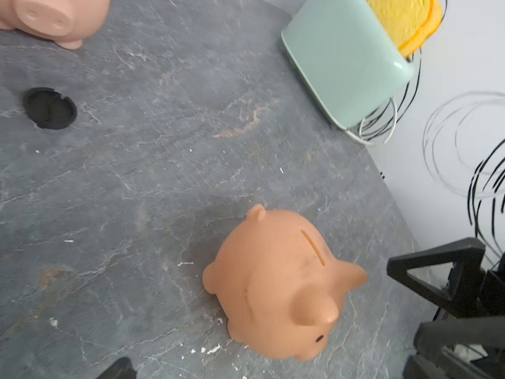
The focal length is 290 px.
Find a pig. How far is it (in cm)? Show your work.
Pixel: (278, 281)
Endpoints: (221, 246), (334, 324)
Size in pixels = sqrt((334 - 221)**2 + (324 - 246)**2) = 137 px
Real size ~ 10.3 cm
Depth = focal length * real size / size in pixels = 290 * 10.3 / 137 = 21.8 cm
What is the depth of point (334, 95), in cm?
54.6
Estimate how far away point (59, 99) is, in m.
0.246
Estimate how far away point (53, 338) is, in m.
0.185
